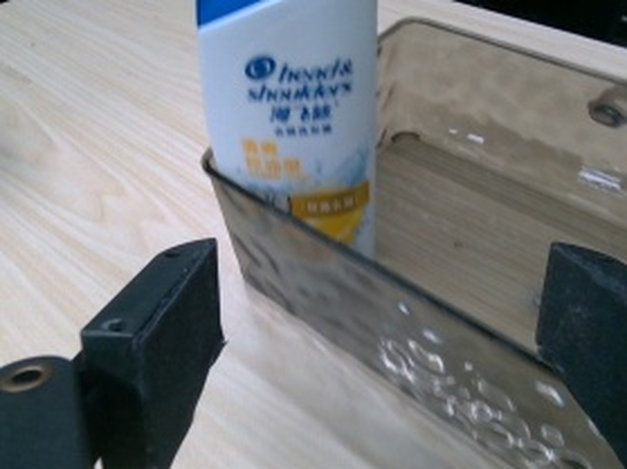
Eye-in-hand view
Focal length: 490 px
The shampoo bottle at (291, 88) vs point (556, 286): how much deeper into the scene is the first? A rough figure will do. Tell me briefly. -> By about 0.06 m.
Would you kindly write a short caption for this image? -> A robot gripper approaches a see-through bin holding a bottle of Head & Shoulders.
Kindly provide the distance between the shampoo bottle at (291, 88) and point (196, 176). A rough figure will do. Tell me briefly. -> ~0.16 m
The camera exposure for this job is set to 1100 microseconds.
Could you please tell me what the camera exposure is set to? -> 1100 microseconds
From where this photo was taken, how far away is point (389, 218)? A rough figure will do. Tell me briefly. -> 0.27 m from the camera.
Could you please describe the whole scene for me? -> A white shampoo bottle with a blue cap stands inside a translucent, smoky brown container on a light wood-grain surface. The container has a raised pattern of rounded, bubble-like shapes on its side. Two dark gripper fingers reach in from the left and right edges of the view.
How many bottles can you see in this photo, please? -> There is one bottle in the photo.
